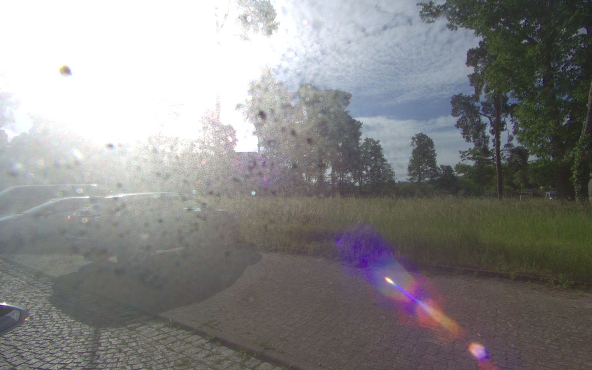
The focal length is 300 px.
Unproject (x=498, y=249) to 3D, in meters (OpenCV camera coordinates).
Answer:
(4.21, 1.19, 6.32)

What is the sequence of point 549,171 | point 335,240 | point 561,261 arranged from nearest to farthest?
point 561,261 → point 335,240 → point 549,171

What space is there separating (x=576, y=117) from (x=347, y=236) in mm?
24857

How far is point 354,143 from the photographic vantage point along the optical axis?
52.8 meters

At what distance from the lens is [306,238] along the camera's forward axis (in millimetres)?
8641

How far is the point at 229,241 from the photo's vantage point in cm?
881

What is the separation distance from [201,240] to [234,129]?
221 feet

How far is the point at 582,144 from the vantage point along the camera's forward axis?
1863 cm

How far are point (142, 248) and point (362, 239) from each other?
516cm

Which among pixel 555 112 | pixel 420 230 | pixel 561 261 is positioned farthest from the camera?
pixel 555 112

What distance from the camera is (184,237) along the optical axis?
24.1ft

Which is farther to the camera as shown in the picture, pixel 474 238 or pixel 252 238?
pixel 252 238

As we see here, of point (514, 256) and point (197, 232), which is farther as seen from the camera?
point (197, 232)

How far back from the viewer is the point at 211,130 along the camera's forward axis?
249 feet

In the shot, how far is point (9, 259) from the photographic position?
757 cm

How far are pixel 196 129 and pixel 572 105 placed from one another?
224 ft

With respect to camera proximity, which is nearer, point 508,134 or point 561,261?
point 561,261

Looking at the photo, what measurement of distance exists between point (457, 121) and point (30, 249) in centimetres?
4565

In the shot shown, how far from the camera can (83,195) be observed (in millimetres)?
11676

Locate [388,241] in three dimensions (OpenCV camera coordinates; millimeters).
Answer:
(2182, 1158, 7193)

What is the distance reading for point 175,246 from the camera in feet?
24.0

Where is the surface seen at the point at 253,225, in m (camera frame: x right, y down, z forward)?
(-1.40, 1.11, 10.00)

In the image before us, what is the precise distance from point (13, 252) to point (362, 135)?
47.1 meters
